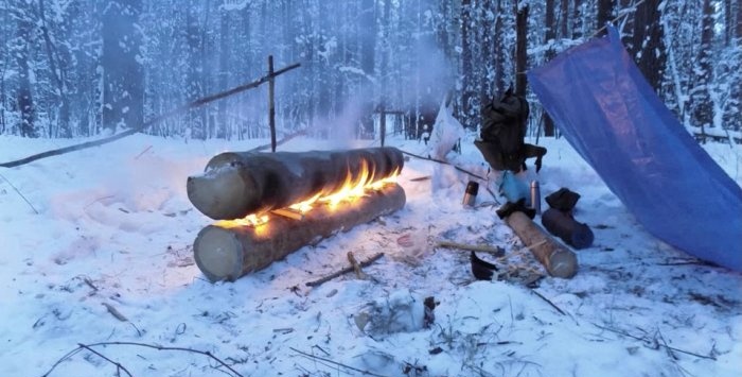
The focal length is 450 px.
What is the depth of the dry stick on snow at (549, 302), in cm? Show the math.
Edge pixels: (531, 289), (566, 315)
Actual span ~ 34.5 cm
Apparent span = sqrt((566 - 531)**2 + (315 - 289)**2) = 44 px
Depth = focal length * actual span / apparent span = 450 * 34.5 / 44 = 352.8 cm
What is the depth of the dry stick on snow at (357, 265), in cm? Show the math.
Edge pixels: (347, 252), (364, 279)
Actual span ~ 34.9 cm
Apparent span = sqrt((364 - 347)**2 + (279 - 252)**2) = 32 px
Depth = focal length * actual span / apparent span = 450 * 34.9 / 32 = 490.8 cm
